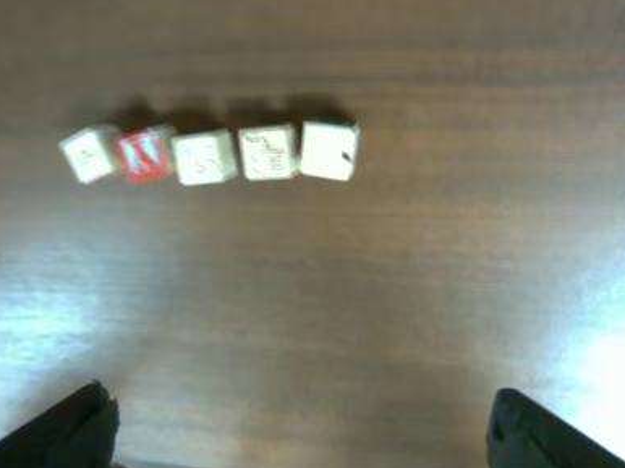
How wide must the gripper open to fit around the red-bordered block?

3.3cm.

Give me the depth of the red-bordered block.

34.5cm.

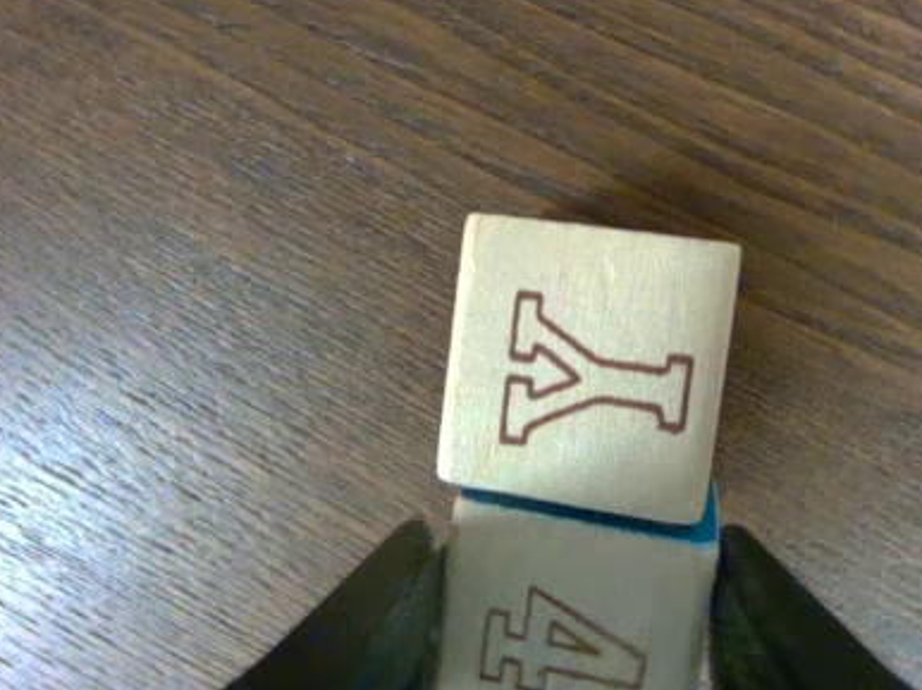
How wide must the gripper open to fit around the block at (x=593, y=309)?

2.9cm.

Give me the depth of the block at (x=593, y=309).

8.3cm.

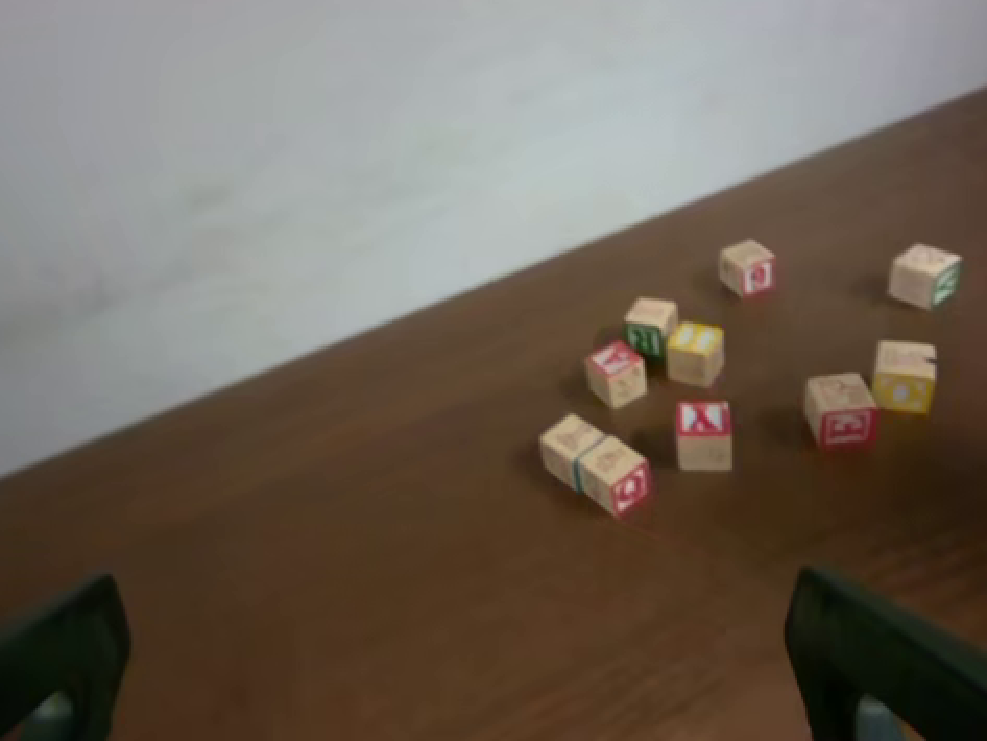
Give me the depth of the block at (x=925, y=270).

46.5cm.

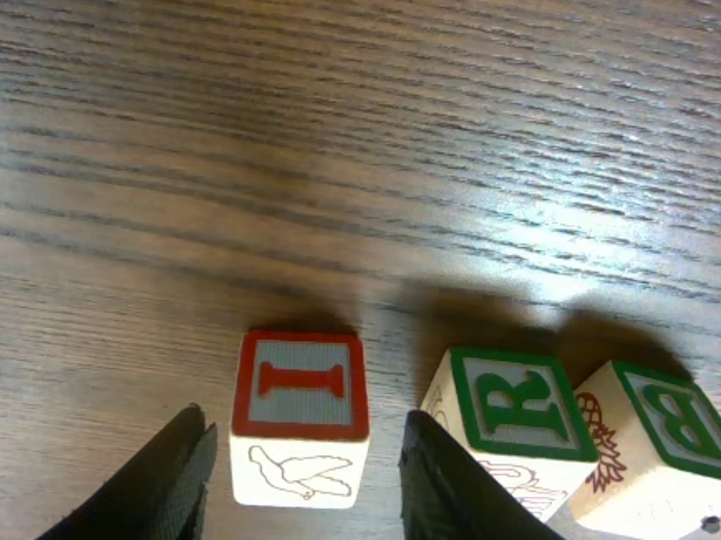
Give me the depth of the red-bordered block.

12.2cm.

